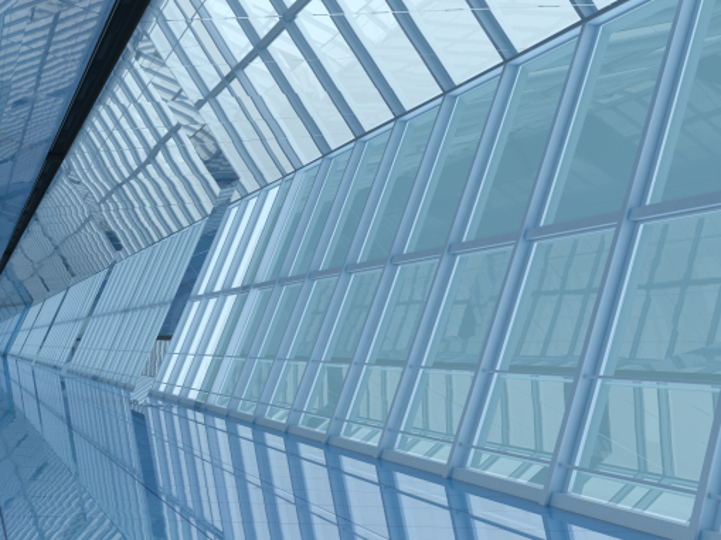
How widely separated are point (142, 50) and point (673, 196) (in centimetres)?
3088

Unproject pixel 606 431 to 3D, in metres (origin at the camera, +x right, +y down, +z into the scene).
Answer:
(7.00, 4.39, 35.71)

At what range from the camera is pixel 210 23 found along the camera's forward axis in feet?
34.2

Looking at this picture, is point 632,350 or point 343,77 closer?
point 343,77

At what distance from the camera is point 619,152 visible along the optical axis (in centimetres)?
3862

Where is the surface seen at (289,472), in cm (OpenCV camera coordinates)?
(-59, 164, 1087)

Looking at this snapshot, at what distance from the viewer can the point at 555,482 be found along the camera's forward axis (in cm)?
956

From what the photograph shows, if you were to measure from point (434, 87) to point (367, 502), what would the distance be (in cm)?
755

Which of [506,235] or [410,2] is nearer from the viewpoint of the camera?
[410,2]

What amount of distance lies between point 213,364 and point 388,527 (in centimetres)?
3230

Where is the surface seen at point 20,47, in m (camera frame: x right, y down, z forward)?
(-3.38, -2.19, 11.83)

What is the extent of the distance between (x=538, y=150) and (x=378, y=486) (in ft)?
90.1

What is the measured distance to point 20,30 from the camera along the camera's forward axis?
441 inches

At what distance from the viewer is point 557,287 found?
34.9 metres

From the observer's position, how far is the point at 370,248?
33524 mm

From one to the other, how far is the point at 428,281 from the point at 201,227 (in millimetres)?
6266

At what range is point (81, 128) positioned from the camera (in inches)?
607

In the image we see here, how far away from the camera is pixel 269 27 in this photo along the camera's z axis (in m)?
10.8

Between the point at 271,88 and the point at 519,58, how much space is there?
293 centimetres

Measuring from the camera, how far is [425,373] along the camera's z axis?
31.3 m

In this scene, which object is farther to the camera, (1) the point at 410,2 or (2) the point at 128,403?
(2) the point at 128,403

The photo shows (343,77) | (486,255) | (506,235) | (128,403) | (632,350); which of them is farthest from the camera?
(632,350)

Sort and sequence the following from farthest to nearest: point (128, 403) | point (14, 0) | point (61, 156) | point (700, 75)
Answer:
point (700, 75) → point (128, 403) → point (61, 156) → point (14, 0)
